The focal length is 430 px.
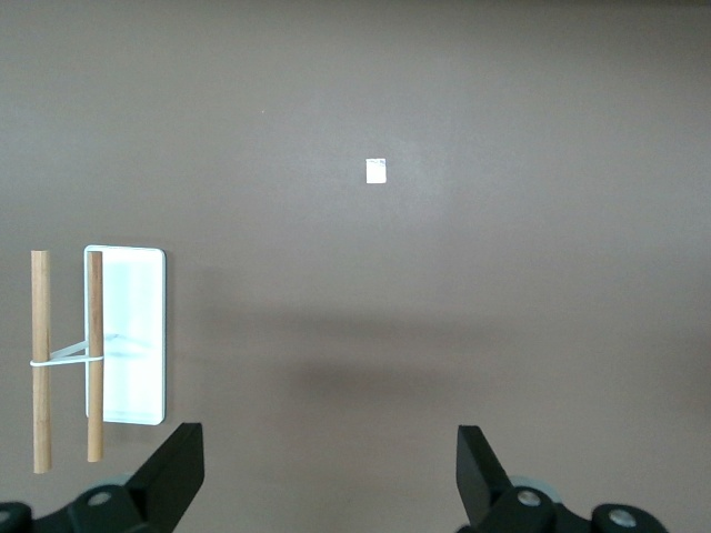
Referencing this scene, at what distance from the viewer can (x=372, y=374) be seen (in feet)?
1.872

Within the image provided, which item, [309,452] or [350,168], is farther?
[309,452]

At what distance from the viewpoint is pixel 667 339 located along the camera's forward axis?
0.550 m

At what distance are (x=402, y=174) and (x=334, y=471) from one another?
0.407 metres

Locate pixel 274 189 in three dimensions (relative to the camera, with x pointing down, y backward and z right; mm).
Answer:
(-105, -553, -108)

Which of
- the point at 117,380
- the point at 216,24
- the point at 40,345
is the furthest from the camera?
the point at 117,380

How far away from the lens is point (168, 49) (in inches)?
21.35

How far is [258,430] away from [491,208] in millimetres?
427

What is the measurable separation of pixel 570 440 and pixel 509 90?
46.0cm

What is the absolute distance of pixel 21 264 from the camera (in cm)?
57.7

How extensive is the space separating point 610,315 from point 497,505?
532 mm

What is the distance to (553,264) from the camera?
0.547 m

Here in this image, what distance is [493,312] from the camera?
0.556 meters

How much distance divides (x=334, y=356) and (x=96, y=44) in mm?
506

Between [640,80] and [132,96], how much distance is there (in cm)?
63.6

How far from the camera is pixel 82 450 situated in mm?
598

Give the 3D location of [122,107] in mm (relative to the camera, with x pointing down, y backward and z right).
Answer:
(-212, -552, -305)

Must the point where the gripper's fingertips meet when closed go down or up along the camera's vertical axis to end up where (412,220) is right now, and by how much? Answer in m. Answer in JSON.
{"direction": "up", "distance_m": 0.127}

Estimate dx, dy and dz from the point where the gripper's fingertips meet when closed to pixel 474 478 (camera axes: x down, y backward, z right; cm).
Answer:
(-0.2, 4.0, 4.4)

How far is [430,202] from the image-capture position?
547 mm

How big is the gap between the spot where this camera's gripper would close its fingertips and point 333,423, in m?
0.440

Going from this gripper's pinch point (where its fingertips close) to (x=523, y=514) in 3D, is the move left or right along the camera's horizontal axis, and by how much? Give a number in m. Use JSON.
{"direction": "right", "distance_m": 0.048}

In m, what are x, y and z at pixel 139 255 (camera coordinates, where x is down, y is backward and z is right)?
(-0.020, -0.563, -0.289)

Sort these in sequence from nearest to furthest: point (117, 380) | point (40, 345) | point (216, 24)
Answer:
point (40, 345) → point (216, 24) → point (117, 380)

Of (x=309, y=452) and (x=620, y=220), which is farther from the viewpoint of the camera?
(x=309, y=452)

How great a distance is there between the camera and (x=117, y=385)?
1.907ft

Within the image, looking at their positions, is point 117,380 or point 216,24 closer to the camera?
point 216,24
